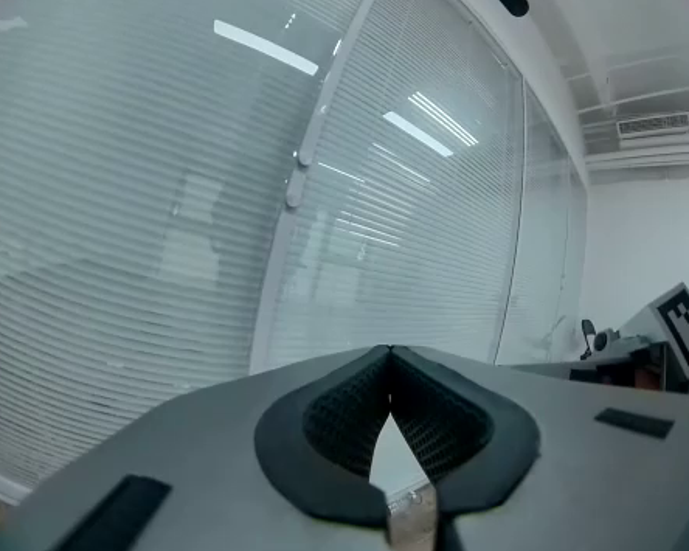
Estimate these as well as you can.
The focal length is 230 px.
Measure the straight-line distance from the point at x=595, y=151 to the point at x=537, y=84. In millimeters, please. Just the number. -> 2055
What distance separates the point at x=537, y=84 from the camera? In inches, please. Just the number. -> 38.4
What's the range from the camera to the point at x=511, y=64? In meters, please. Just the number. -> 0.819
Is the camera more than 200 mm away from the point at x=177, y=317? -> Yep
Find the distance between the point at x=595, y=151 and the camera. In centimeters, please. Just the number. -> 172.0
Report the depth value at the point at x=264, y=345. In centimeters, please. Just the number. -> 52.3
